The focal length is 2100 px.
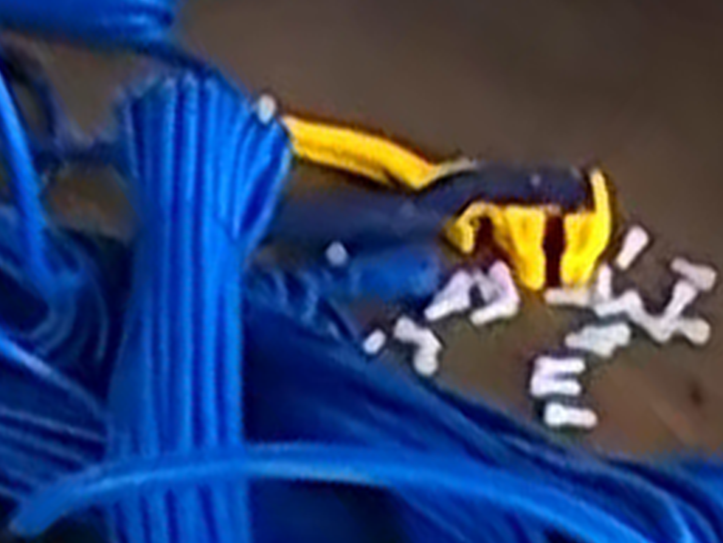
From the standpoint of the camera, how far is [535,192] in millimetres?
1008

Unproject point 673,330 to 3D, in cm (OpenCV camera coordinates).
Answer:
(14.0, 2.6, 94.9)

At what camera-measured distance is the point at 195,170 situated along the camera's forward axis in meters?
0.866

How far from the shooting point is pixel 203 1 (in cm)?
117.4

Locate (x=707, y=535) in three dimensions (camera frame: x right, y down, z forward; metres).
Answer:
(0.111, 0.084, 0.679)

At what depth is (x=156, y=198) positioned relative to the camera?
850mm

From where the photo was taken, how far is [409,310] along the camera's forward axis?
3.151ft

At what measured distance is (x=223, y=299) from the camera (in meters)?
0.853

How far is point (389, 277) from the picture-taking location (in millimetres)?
978

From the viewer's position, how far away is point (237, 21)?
3.845 feet

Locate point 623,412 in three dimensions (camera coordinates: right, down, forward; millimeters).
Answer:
(111, 60, 901)

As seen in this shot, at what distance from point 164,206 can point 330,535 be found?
0.152 metres

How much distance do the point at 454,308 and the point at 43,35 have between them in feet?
1.018

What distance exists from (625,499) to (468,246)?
30.1 cm

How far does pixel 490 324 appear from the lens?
37.61 inches
